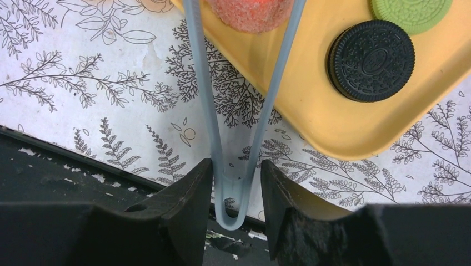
> For a person standing where the camera is and facing the same way, which hand, right or left, is nearer to the black cookie?
right
> Relative to the black cookie, is steering to the left a move away from or toward it?
away from
